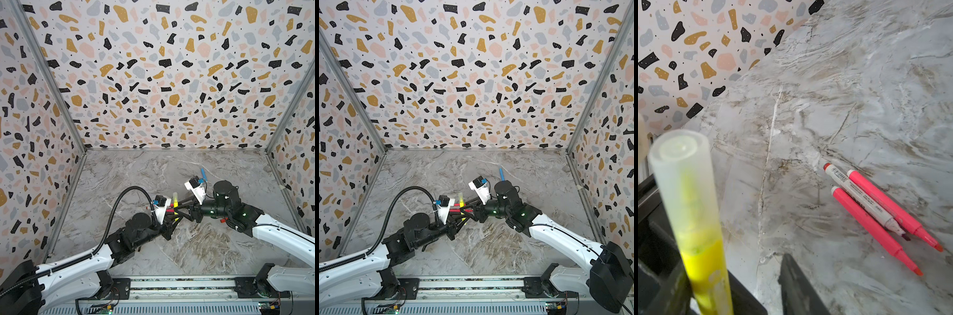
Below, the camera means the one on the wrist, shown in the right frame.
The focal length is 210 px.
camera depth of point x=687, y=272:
3 inches
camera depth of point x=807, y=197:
14 inches
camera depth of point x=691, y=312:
4 inches
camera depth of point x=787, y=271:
3 inches
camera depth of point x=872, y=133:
15 inches
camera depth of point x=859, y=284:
11 inches
